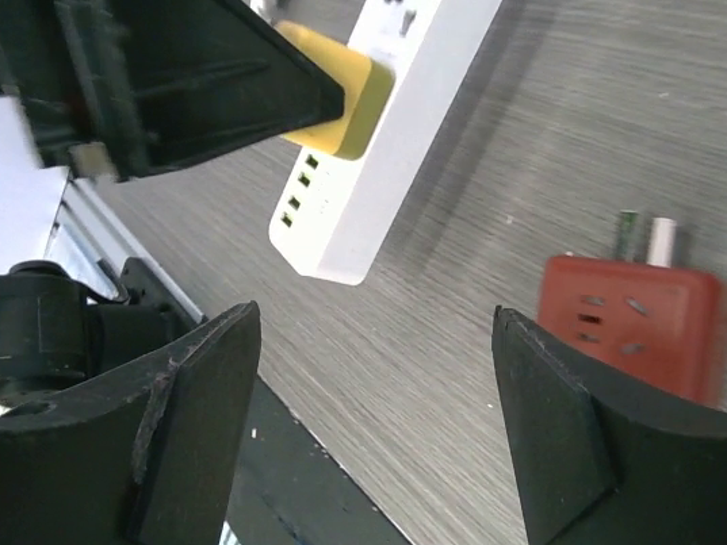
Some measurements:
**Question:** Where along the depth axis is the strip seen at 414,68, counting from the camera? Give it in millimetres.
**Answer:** Approx. 211 mm.

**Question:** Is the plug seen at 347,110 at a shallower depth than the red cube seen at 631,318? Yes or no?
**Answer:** No.

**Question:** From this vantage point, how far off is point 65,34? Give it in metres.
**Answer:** Approx. 0.130 m.

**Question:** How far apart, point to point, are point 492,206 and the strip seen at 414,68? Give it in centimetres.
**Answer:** Approx. 8.6 cm.

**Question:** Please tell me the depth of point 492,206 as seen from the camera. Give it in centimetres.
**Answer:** Approx. 26.6 cm.

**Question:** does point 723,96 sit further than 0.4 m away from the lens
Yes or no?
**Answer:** No.

